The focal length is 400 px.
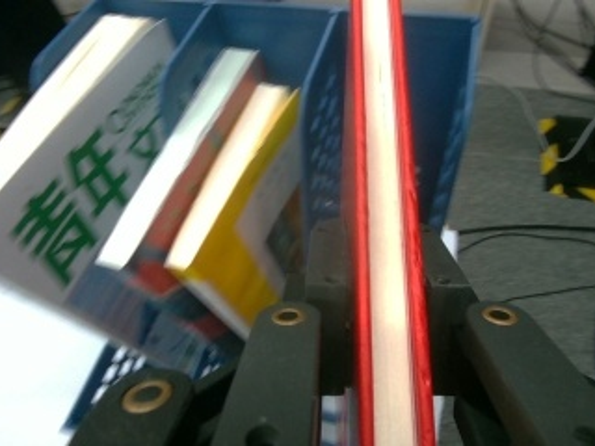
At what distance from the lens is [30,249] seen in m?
0.234

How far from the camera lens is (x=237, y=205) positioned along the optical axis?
252mm

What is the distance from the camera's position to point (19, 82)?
1580 mm

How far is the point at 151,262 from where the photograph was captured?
21.8cm

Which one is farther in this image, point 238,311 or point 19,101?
point 19,101

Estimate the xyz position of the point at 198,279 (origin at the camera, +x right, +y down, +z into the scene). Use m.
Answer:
(-0.056, 0.032, 0.234)

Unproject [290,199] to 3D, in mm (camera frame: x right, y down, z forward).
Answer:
(-4, -18, 323)

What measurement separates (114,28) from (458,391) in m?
0.299

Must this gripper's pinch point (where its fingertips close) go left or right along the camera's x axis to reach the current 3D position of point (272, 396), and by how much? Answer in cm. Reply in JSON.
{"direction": "left", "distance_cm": 2.2}

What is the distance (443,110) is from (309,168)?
11.0cm

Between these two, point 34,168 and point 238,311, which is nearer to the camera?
point 34,168

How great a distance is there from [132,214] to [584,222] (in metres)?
1.311

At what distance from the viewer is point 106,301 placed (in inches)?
11.49

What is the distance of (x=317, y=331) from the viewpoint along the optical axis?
0.068 m

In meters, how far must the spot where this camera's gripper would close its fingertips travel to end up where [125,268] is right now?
0.138

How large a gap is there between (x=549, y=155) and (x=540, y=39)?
61.7 centimetres

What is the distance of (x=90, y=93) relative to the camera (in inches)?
9.83

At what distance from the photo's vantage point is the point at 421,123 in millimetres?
294

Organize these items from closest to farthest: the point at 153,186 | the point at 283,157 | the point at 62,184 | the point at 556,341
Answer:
the point at 153,186, the point at 62,184, the point at 283,157, the point at 556,341

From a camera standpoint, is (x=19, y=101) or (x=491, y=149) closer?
(x=491, y=149)

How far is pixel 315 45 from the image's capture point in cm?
26.5

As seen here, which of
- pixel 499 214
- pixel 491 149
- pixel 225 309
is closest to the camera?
pixel 225 309

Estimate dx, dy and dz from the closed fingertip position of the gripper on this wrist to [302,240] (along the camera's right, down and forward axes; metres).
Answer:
(-0.014, 0.007, 0.257)

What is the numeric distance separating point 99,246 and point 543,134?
1.466 m

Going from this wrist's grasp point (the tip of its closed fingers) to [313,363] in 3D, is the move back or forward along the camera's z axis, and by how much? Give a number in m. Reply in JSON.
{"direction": "back", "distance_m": 0.051}

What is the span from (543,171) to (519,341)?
4.655 feet

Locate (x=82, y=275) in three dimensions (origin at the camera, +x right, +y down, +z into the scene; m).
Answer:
(-0.137, 0.034, 0.270)
